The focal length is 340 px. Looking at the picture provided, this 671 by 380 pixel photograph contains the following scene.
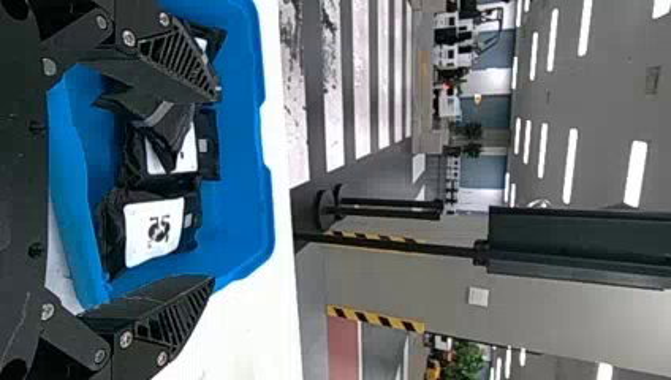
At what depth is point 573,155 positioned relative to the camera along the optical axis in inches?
214.93

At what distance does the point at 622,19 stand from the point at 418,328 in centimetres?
436.4

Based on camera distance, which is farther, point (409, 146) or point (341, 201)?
point (409, 146)

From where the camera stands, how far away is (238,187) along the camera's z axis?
17.36 inches

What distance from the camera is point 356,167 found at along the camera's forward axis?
3.495m

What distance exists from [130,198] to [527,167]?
9.933 m

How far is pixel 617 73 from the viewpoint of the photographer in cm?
403.5

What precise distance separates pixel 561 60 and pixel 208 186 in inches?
310.89

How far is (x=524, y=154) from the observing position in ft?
30.377

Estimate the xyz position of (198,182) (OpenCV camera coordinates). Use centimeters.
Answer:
(-15.6, -0.7, 39.0)

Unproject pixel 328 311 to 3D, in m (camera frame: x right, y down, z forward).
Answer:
(-0.063, 1.017, 2.839)

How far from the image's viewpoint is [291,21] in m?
2.117

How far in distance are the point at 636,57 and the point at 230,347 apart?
4.881 meters

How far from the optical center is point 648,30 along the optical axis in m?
3.439

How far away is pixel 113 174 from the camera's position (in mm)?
314

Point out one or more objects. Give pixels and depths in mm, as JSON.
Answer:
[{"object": "pouch", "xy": [154, 230], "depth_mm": 324}]

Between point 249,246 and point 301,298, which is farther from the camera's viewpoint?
point 301,298

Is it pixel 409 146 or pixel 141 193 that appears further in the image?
pixel 409 146
